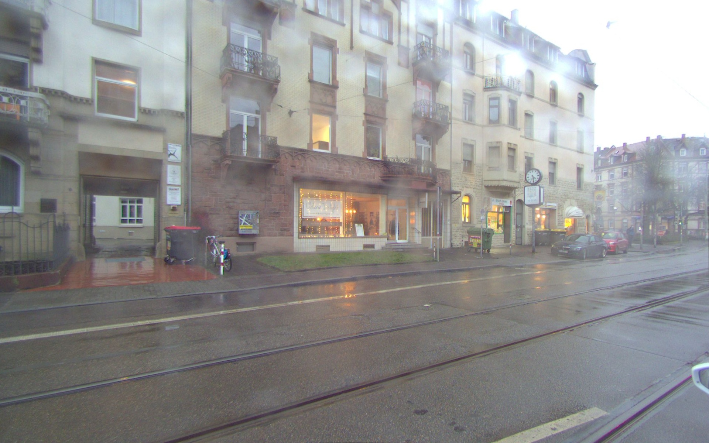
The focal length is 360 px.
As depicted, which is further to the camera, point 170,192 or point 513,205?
point 513,205

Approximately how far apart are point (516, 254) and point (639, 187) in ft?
129

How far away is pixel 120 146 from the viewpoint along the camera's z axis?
45.5 ft

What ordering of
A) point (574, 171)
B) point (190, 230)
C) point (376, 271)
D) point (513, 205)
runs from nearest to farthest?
point (376, 271) < point (190, 230) < point (513, 205) < point (574, 171)

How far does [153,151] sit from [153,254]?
3.97m

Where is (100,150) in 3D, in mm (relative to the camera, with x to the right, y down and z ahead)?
(-9553, -2651, 13517)

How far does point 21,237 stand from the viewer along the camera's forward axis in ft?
40.0

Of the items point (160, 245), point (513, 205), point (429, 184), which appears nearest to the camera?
point (160, 245)

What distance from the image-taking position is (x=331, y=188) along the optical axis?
64.2 ft

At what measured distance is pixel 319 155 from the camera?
19.0 m

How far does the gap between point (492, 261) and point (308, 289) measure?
896cm

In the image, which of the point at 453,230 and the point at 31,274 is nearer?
the point at 31,274

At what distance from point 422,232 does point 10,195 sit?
19.7 metres

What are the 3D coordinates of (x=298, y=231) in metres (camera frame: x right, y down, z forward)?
(-2.96, 0.35, 18.40)

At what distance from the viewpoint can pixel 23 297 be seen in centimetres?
765

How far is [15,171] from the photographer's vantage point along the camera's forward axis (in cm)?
1260

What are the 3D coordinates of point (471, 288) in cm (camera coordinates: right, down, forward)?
(278, 150, 888)

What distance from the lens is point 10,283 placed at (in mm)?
7916

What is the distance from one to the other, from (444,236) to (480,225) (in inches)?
139

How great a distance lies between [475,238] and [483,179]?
22.2 feet

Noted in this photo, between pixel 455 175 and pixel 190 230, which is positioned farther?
pixel 455 175

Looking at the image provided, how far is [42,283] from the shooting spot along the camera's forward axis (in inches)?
338

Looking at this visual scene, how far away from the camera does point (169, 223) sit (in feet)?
48.6
